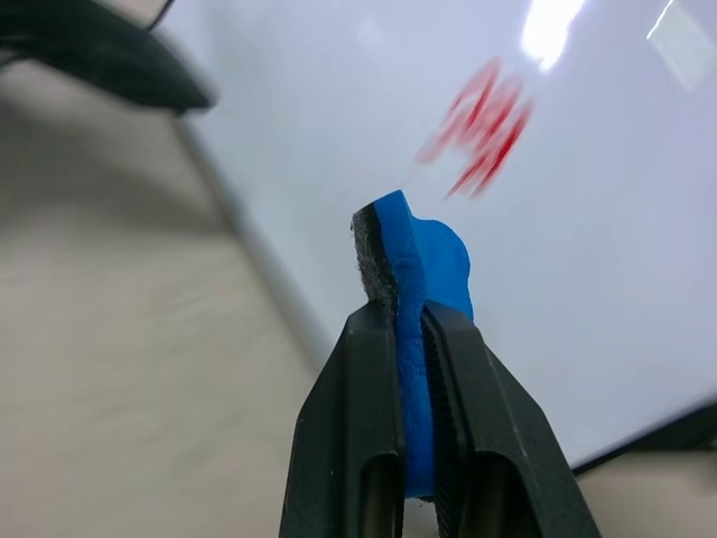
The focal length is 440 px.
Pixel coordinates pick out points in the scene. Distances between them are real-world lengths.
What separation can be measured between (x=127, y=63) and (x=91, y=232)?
0.235 feet

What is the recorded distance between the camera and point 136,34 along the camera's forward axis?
17.3 centimetres

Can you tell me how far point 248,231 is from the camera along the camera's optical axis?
231 millimetres

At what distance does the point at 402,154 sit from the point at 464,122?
0.028 metres

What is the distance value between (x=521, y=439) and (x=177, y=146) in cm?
23.9

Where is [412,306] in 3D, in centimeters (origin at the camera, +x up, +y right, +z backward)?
(-0.8, 1.2, -8.9)

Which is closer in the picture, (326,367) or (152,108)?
(326,367)

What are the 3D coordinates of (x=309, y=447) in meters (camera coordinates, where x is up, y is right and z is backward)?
(-0.025, -0.006, -0.062)

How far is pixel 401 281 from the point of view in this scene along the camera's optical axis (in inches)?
3.68

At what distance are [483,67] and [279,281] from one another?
13.2 centimetres

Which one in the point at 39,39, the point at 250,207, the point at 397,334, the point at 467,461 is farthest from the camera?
the point at 250,207

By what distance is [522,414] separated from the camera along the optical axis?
2.58 inches

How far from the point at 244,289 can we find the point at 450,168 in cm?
11.0

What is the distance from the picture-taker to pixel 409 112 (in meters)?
0.184

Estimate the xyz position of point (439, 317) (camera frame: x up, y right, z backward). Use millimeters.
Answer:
(-9, 16, -83)

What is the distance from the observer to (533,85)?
0.161 meters

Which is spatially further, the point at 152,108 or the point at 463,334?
the point at 152,108

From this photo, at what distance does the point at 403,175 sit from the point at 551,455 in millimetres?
141

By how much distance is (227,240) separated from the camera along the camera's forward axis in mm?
225

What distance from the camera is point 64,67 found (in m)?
0.168

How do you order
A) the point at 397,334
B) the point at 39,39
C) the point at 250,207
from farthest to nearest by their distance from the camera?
the point at 250,207
the point at 39,39
the point at 397,334

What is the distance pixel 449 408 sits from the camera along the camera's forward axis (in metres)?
0.067

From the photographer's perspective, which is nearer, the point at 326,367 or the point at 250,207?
the point at 326,367
